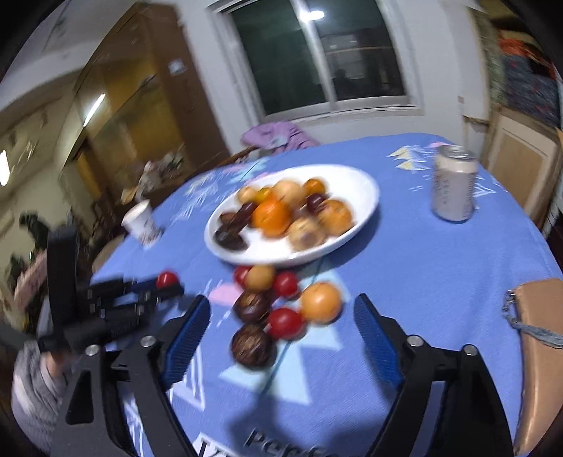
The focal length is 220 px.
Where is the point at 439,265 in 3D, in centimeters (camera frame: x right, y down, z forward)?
(16.6, 2.7, 18.5)

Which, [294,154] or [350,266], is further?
[294,154]

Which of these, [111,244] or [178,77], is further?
[111,244]

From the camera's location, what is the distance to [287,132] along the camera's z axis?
3.436 ft

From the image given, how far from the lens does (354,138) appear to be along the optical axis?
3.993 ft

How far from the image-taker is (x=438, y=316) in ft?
0.478

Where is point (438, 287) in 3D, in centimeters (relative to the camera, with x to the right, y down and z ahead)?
(15.1, 4.6, 16.7)

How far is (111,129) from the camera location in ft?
3.765

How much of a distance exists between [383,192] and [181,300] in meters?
0.345

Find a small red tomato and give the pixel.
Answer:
[286,322]

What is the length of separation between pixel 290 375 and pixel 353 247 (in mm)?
160

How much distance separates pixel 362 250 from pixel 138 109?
162.1 centimetres

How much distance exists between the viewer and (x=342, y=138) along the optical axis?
1246mm

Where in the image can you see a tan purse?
[540,338]

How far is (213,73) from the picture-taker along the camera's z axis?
1124mm

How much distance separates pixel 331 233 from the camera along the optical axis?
250mm

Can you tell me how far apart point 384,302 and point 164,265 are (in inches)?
13.44

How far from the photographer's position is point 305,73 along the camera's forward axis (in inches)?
44.54

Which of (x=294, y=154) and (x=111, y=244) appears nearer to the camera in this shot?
(x=294, y=154)
